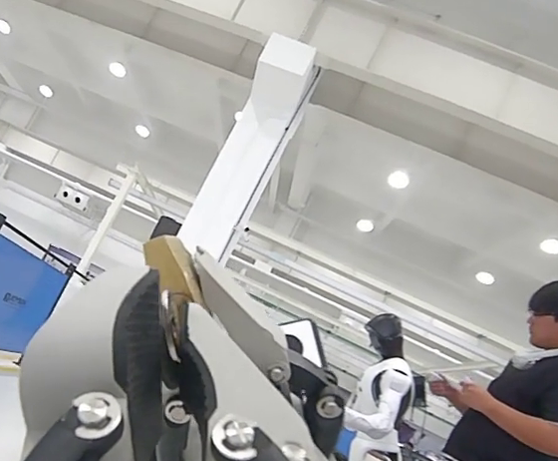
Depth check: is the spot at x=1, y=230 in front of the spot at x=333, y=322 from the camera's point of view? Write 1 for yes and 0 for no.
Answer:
1
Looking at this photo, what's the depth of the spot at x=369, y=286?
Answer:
6.53 m
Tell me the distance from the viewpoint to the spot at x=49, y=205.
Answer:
6.19 m
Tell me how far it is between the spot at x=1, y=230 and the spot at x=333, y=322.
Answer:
4.39 m
